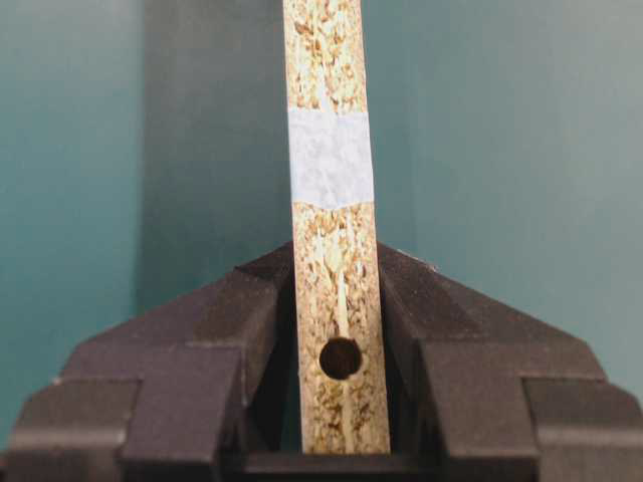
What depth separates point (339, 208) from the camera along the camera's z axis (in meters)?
0.115

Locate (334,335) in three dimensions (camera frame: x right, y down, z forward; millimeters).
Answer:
(4, 17, 112)

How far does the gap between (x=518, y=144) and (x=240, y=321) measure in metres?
0.102

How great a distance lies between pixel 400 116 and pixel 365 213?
0.056m

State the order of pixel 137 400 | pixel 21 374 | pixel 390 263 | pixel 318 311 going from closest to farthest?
1. pixel 137 400
2. pixel 318 311
3. pixel 390 263
4. pixel 21 374

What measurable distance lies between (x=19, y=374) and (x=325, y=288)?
89 millimetres

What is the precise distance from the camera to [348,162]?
11.7 centimetres

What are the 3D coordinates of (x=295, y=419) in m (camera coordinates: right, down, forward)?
(-0.004, 0.049, 0.170)

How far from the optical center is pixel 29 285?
0.163 m

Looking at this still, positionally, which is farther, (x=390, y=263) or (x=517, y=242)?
(x=517, y=242)

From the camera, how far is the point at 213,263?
0.163 meters

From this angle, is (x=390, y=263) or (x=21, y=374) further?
(x=21, y=374)

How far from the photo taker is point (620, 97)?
16.9cm

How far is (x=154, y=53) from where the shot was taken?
6.74 inches

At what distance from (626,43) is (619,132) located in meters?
0.025

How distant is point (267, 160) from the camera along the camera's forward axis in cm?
16.7

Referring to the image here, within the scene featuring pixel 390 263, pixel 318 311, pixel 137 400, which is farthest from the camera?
pixel 390 263

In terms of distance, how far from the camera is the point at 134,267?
0.163 metres

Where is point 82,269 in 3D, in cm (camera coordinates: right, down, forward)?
(-5.8, 0.8, 16.3)

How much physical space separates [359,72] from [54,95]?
0.089 meters

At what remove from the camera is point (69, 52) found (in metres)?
0.171

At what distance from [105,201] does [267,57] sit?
0.057m

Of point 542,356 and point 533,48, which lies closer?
point 542,356
